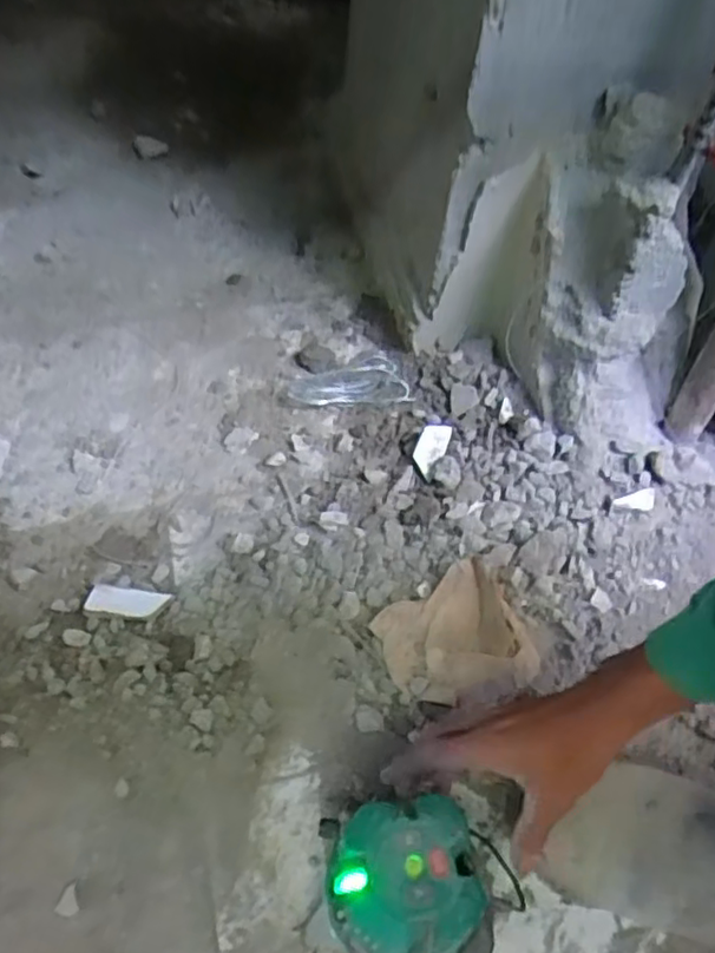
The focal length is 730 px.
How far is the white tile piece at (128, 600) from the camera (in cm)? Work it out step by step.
Edge pixels: (86, 596), (164, 608)
Physical span ≈ 7.3 cm
Apparent span = √((164 - 86)² + (608 - 596)²) = 79 px
Depth = focal length × physical span / apparent span = 730 × 7.3 / 79 = 67.5 cm
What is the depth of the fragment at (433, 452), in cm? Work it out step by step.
Edge pixels: (449, 425), (425, 480)
Physical span ≈ 6.3 cm
Apparent span = √((449 - 425)² + (480 - 425)²) = 60 px
Depth = focal length × physical span / apparent span = 730 × 6.3 / 60 = 76.7 cm
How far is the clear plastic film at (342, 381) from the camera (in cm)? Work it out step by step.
Edge pixels: (286, 389), (410, 385)
Physical span ≈ 14.4 cm
Apparent span = √((410 - 286)² + (389 - 385)²) = 124 px
Depth = focal length × physical span / apparent span = 730 × 14.4 / 124 = 84.8 cm
